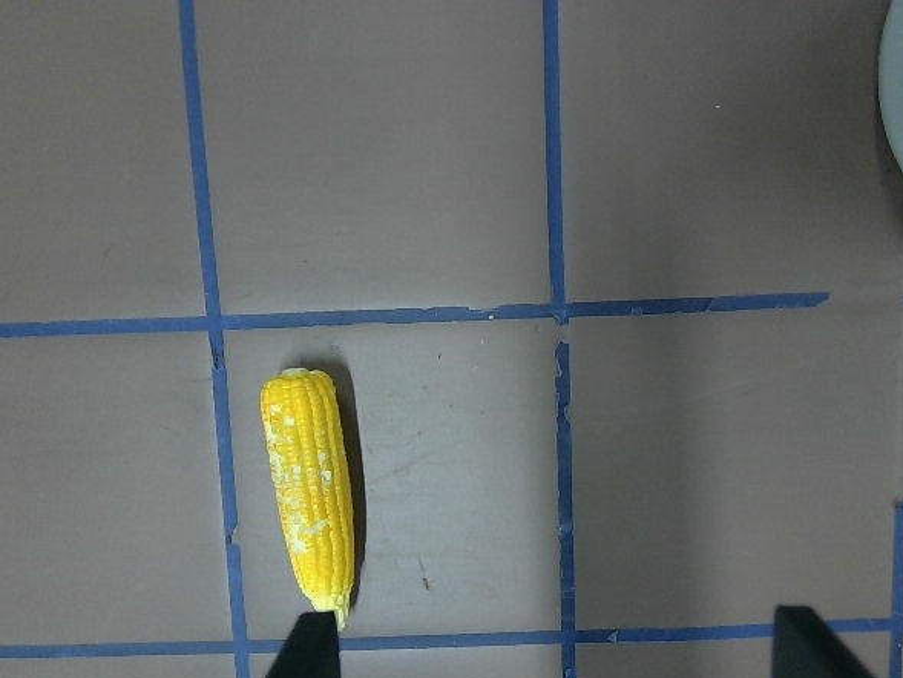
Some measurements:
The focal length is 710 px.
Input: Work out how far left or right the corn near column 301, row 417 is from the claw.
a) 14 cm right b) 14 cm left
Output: b
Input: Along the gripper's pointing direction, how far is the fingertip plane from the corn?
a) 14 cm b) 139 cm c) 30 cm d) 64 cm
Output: c
